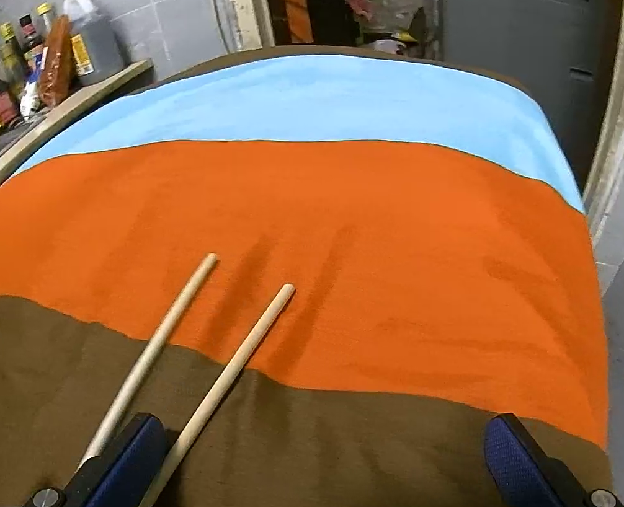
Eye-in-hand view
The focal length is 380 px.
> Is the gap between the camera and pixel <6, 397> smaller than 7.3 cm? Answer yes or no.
No
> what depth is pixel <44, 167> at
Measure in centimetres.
29.7 cm
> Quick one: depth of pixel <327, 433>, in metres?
0.107 m
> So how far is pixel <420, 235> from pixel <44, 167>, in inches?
13.5 in
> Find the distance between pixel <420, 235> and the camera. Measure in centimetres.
16.7 cm
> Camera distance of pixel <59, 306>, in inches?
6.4 in
